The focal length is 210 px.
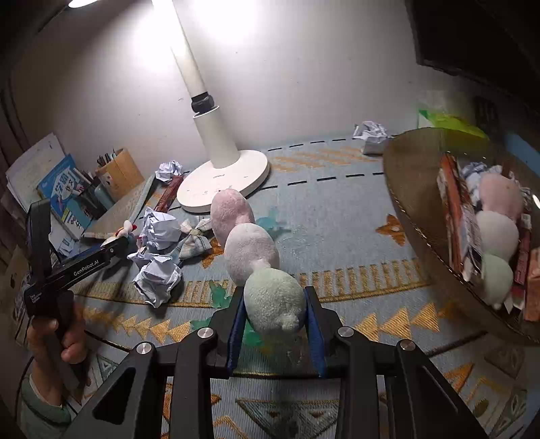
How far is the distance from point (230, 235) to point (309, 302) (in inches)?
2.60

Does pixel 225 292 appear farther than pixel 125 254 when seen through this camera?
No

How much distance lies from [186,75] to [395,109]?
366mm

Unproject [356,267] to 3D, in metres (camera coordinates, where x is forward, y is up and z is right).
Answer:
(0.171, -0.024, 0.073)

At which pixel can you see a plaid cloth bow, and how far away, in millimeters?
(195, 240), 221 millimeters

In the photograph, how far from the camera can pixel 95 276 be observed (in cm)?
26.0

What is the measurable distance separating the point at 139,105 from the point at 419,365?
0.516 meters

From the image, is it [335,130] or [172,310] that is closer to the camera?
[172,310]

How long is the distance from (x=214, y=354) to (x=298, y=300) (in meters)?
0.048

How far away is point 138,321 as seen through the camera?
7.25 inches

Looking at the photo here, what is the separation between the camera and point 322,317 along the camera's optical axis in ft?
0.282

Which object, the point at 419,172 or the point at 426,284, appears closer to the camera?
the point at 426,284

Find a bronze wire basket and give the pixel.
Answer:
(415, 189)

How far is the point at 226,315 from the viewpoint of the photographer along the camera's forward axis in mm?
89

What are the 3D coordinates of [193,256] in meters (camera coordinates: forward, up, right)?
(0.228, -0.020, -0.090)

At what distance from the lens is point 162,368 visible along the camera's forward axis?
0.197 feet

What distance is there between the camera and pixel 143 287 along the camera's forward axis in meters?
0.169

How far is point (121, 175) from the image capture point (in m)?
0.337

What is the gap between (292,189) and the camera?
0.266 meters
